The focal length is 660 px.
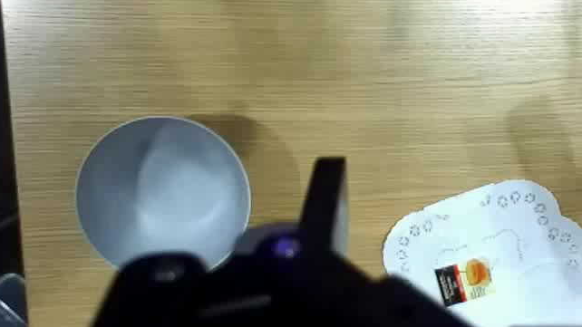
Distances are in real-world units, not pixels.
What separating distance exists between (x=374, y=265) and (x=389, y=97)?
0.194 m

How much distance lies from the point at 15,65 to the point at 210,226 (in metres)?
0.260

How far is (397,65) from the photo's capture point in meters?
0.715

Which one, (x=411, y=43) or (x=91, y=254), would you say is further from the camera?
(x=91, y=254)

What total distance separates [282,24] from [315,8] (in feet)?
0.128

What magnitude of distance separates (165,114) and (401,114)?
0.830ft

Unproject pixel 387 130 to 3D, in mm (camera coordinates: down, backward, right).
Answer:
(-36, -731, 107)

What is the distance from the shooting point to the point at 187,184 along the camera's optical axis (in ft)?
2.450

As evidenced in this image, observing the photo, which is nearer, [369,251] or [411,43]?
[411,43]

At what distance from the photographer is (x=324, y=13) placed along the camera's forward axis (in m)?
0.706

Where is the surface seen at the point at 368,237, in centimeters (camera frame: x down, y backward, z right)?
(8.4, -75.8, 8.8)

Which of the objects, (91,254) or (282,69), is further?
(91,254)

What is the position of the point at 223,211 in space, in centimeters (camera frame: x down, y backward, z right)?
(4.9, -71.8, -6.8)

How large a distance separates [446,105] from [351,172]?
130 millimetres

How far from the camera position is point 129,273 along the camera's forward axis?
114 millimetres

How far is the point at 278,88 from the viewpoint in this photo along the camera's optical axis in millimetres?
726

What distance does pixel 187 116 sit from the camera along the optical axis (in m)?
0.739

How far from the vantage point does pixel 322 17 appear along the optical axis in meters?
0.708

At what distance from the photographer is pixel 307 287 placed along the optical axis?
0.350 feet

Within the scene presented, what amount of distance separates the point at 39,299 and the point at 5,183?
83.0 cm

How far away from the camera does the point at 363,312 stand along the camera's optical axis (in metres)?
0.093
